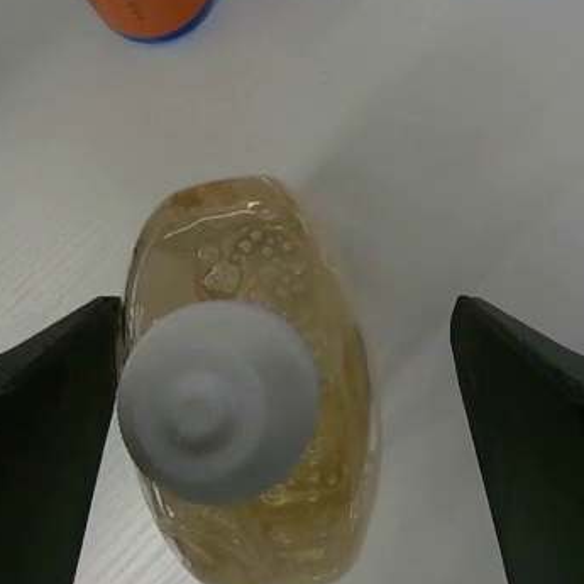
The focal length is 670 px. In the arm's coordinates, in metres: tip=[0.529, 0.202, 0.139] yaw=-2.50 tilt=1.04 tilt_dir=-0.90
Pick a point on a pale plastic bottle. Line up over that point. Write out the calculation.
Pale plastic bottle: pixel (246, 402)
Where the gripper would land: (284, 313)
Error right in the picture ≈ -0.002 m
Error up in the picture ≈ -0.015 m
Picture right, in the arm's axes = (cos(yaw), sin(yaw)) = (cos(-2.50), sin(-2.50)) = (-0.801, -0.598)
Picture up, in the arm's axes = (-sin(yaw), cos(yaw)) = (0.598, -0.801)
Move = error right × picture right + error up × picture up = -0.002 × (-0.801, -0.598) + (-0.015) × (0.598, -0.801) = (-0.007, 0.013) m
Goal = tip + move = (0.529, 0.202) + (-0.007, 0.013) = (0.522, 0.215) m
Length of the move = √((-0.007)² + 0.013²) = 0.015 m
Already lined up (within 0.02 m)? 0.015 < 0.02, so yes
